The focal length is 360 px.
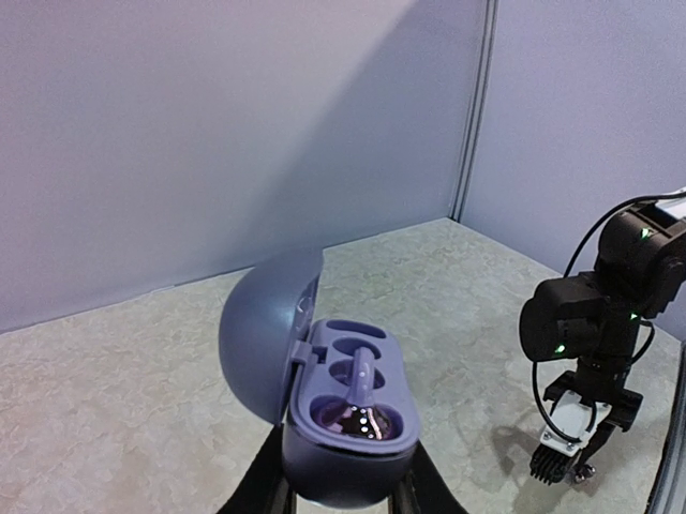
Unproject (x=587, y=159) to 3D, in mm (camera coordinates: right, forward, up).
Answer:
(575, 695, 217)

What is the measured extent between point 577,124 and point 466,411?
702 mm

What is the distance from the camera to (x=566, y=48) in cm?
65.7

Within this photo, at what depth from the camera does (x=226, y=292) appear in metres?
0.573

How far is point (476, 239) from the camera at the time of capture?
2.874 ft

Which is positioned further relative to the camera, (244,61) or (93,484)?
(244,61)

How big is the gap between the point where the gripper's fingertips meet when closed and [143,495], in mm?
307

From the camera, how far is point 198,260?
60.3 cm

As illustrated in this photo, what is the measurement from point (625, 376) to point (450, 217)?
31.88 inches

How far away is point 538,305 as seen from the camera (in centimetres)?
27.6

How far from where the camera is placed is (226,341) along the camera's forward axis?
0.214ft

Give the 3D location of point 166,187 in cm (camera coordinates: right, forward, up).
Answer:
(-26.8, 51.6, 10.0)

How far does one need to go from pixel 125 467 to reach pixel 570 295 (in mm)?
443

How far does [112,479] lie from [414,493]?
1.178 feet

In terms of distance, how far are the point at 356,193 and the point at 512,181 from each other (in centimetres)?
44.0

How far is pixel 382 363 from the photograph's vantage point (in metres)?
0.090

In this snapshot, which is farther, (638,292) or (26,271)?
(26,271)

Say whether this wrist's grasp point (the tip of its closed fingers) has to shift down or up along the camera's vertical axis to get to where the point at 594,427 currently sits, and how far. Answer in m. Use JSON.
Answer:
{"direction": "down", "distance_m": 0.103}

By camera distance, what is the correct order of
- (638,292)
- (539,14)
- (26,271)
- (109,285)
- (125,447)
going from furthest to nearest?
1. (539,14)
2. (109,285)
3. (26,271)
4. (125,447)
5. (638,292)

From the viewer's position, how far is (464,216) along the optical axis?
1035mm

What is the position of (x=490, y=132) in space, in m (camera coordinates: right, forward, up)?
(0.408, 0.898, 0.326)

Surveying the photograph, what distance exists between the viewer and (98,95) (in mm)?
392

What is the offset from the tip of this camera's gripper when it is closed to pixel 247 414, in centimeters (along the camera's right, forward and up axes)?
(-10.4, 27.9, -12.9)

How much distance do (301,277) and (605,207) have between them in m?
0.874

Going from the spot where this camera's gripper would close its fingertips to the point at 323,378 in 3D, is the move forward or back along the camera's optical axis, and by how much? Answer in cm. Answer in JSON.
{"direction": "back", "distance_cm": 1.7}

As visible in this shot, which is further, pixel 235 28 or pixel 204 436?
pixel 235 28

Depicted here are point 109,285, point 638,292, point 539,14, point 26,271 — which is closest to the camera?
point 638,292
